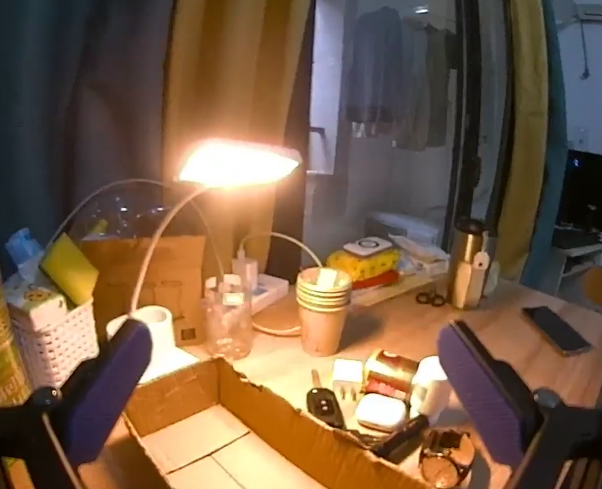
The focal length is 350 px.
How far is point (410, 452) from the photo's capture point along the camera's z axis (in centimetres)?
29.7

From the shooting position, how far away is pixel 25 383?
0.23 meters

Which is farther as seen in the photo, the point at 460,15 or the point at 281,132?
the point at 460,15

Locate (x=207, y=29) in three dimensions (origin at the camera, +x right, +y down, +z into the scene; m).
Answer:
(-0.143, -0.331, 0.445)

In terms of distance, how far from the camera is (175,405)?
1.008 ft

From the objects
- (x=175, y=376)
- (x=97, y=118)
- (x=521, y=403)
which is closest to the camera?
(x=521, y=403)

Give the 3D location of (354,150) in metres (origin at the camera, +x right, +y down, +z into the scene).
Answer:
(0.341, -0.597, 2.126)

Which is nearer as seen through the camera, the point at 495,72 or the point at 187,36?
the point at 187,36

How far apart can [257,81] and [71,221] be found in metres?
0.37

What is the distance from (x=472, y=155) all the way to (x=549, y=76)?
1.568ft

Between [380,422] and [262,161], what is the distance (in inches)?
11.34

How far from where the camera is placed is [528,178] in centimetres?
107.8

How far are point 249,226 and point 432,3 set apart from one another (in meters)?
1.41

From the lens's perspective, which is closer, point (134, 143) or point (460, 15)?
point (134, 143)

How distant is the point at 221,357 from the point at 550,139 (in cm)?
131.7

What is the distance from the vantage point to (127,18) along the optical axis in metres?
0.35

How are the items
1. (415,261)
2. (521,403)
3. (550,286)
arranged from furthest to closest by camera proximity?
1. (550,286)
2. (415,261)
3. (521,403)

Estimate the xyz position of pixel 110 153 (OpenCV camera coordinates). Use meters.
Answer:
(-0.272, -0.127, 0.428)

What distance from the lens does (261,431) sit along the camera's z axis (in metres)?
0.31

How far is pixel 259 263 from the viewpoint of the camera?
2.086 feet

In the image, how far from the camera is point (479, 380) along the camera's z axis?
8.2 cm

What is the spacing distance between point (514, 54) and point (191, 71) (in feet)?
4.21

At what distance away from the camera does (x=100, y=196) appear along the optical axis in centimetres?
43.8
